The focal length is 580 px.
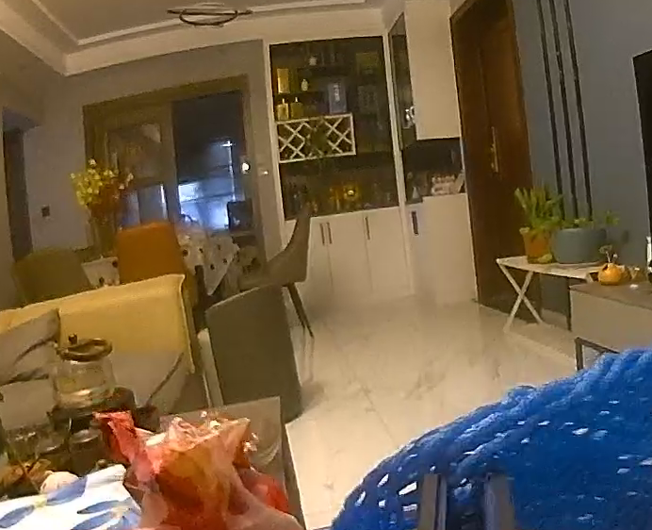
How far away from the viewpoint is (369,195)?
511.2 cm

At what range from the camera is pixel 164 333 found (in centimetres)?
212.3

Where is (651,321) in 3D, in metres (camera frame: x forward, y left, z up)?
(1.635, -1.021, -0.159)

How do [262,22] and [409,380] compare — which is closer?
[409,380]

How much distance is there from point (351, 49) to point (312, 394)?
3468 mm

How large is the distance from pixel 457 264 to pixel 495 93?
1423 millimetres

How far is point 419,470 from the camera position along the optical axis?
0.122 meters

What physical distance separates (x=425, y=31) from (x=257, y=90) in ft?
5.034

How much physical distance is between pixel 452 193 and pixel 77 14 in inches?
132.93

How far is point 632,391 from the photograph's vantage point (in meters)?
0.131

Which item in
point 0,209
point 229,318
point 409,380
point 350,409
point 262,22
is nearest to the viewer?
point 229,318

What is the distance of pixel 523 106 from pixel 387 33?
2.093 meters

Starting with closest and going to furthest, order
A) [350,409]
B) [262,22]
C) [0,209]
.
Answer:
1. [350,409]
2. [0,209]
3. [262,22]

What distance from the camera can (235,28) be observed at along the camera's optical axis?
15.979 ft

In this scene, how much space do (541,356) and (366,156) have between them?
295.1 cm

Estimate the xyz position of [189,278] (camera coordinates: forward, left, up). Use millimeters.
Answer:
(2792, 665, -51)

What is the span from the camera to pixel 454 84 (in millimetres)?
4459

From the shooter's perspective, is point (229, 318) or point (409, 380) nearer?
point (229, 318)

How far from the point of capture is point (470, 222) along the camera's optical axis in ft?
14.892

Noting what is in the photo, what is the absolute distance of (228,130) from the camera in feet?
16.637

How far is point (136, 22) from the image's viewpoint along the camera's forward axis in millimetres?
4475

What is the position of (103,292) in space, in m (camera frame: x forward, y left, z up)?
(2.262, 0.915, -0.083)

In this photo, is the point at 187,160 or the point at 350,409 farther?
the point at 187,160
